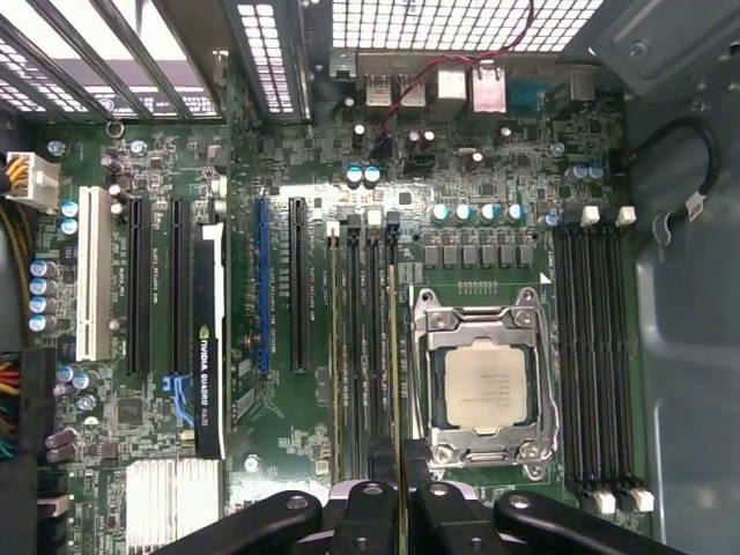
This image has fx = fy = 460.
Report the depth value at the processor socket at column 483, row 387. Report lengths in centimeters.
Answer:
~23.7 cm
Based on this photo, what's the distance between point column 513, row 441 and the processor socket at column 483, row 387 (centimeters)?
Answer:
~3.2 cm
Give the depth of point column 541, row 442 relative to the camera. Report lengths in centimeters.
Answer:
~24.0 cm
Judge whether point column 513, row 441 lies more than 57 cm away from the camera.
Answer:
Nope
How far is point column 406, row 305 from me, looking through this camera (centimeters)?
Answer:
~24.4 cm
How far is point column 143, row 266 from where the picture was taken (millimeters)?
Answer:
~233 mm
